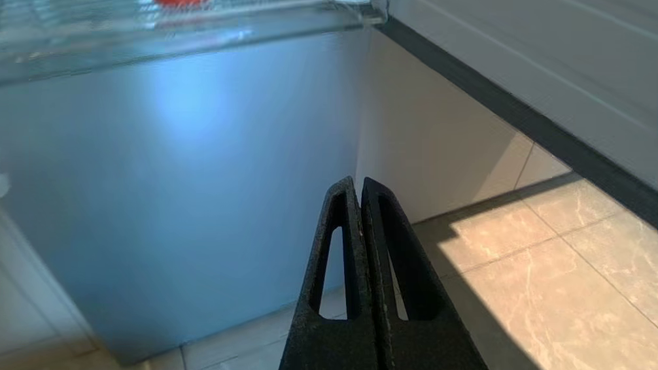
(1) Could you tell me how far apart the point at (535, 244) and the fridge drawer at (133, 34) really are? Tell me briefly.
Solution: It's about 127.2 centimeters.
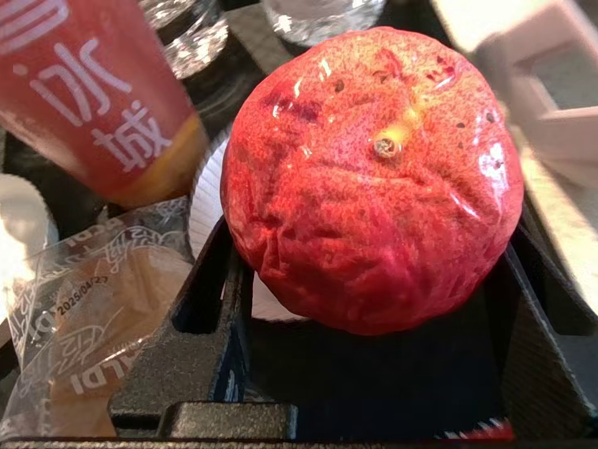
(2) Could you tell me how far apart the point at (129, 95) and the point at (30, 201) really are? Tell me briefly.
Solution: It's about 11.0 centimeters.
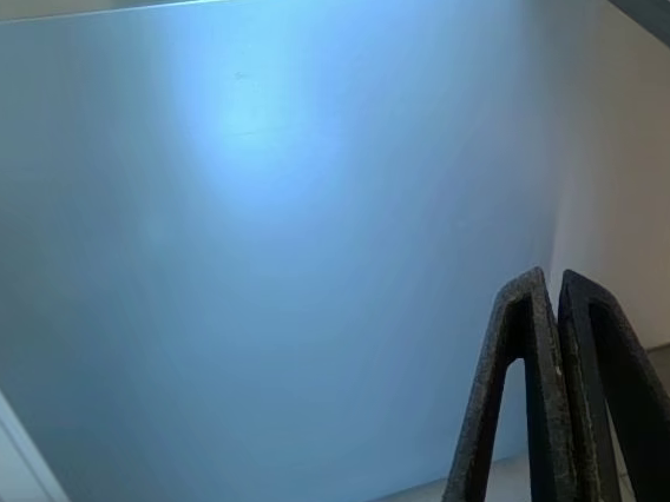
(3) Could you tell me how far apart the point at (229, 460) and the point at (503, 233) really are? Tell me briefly.
Solution: It's about 44.2 centimeters.
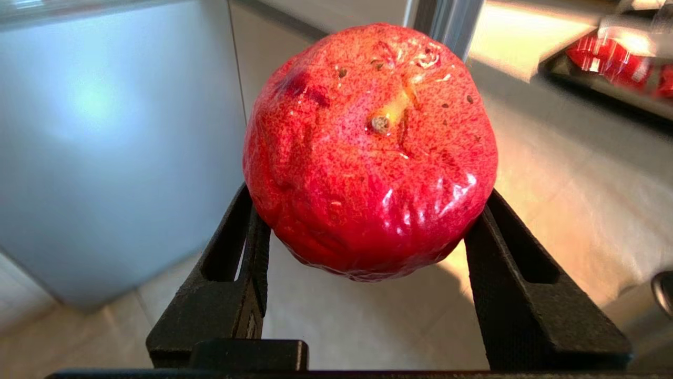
(4) Could you tell me how far apart the point at (91, 333) and the point at (128, 234) really are? Tell me briefly.
Solution: It's about 31.9 centimeters.
